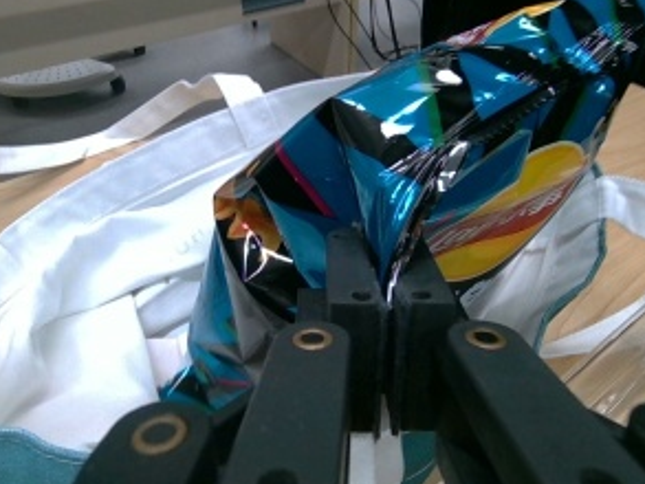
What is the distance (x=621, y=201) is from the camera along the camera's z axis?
8.13 inches

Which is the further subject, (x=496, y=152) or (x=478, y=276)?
(x=478, y=276)

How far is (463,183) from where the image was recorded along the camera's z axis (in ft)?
0.33

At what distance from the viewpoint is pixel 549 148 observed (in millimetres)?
106

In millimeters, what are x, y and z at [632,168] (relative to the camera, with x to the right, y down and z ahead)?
(261, -62, 399)

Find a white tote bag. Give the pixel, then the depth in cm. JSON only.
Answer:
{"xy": [106, 291], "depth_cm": 27.1}

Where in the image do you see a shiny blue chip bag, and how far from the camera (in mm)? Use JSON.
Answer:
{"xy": [467, 146], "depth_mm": 94}

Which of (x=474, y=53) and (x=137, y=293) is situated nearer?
(x=474, y=53)

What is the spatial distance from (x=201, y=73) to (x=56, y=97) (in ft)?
1.70

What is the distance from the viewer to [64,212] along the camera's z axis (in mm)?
263

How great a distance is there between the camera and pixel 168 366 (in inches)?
10.03

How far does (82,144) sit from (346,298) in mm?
403

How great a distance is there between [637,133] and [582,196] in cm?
29.6

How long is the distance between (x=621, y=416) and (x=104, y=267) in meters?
0.29

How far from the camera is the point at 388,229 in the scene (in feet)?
0.30

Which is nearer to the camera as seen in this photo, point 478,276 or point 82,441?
point 478,276

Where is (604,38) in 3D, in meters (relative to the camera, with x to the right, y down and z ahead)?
(0.058, -0.042, 0.098)

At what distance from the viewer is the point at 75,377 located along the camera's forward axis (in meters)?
0.23

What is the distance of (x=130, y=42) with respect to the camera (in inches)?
49.11
